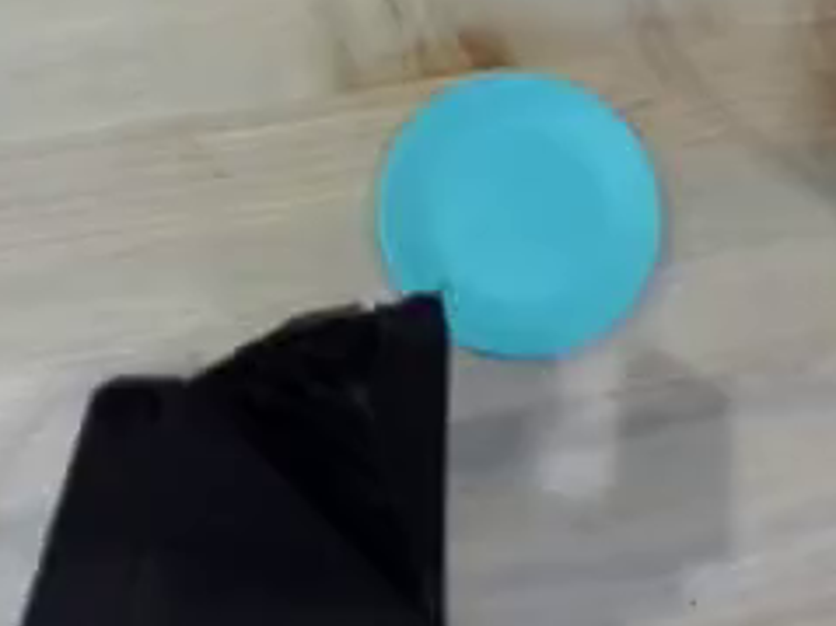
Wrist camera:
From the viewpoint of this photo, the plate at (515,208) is 51 cm away.
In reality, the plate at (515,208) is 11 cm wide.
